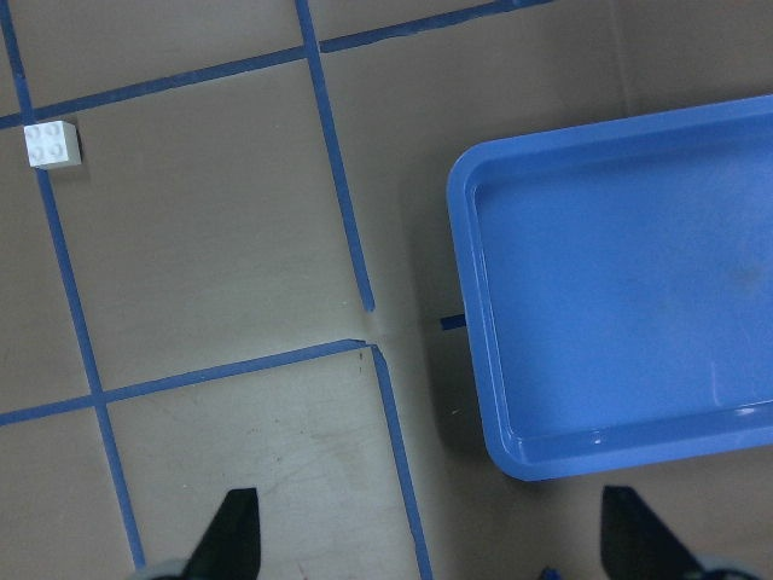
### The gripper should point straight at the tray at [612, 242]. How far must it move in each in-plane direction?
Right 0.170 meters / up 0.066 meters

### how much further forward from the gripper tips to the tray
Approx. 0.304 meters

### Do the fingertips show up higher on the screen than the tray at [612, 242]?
No

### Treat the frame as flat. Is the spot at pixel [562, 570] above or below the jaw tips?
Below

